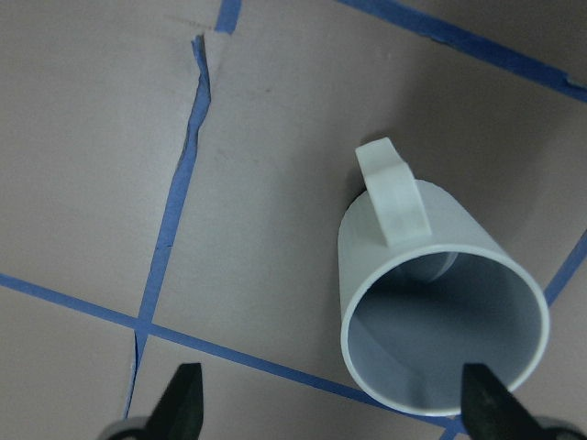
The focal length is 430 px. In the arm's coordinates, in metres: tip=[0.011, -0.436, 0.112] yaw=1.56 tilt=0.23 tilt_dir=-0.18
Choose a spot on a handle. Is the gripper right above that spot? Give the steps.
Handle: pixel (388, 176)
Going straight down, the gripper lands at: (323, 253)
Gap right in the picture ≈ 0.024 m
Gap up in the picture ≈ 0.067 m
Picture right, in the arm's axes = (cos(yaw), sin(yaw)) = (cos(1.56), sin(1.56)) = (0.011, 1.000)
Picture up, in the arm's axes = (-sin(yaw), cos(yaw)) = (-1.000, 0.011)
Move = gap right * picture right + gap up * picture up = 0.024 * (0.011, 1.000) + 0.067 * (-1.000, 0.011) = (-0.067, 0.025) m
Target = tip + move = (0.011, -0.436) + (-0.067, 0.025) = (-0.056, -0.411) m
Distance to move = sqrt((-0.067)^2 + 0.025^2) = 0.072 m
Lined up (within 0.02 m)? 0.072 >= 0.02, so no
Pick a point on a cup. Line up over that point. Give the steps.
Cup: pixel (435, 298)
Going straight down, the gripper lands at: (323, 253)
Gap right in the picture ≈ 0.066 m
Gap up in the picture ≈ -0.021 m
Picture right, in the arm's axes = (cos(yaw), sin(yaw)) = (cos(1.56), sin(1.56)) = (0.011, 1.000)
Picture up, in the arm's axes = (-sin(yaw), cos(yaw)) = (-1.000, 0.011)
Move = gap right * picture right + gap up * picture up = 0.066 * (0.011, 1.000) + (-0.021) * (-1.000, 0.011) = (0.022, 0.066) m
Target = tip + move = (0.011, -0.436) + (0.022, 0.066) = (0.033, -0.370) m
Distance to move = sqrt(0.022^2 + 0.066^2) = 0.070 m
Lined up already (within 0.02 m)? 0.070 >= 0.02, so no
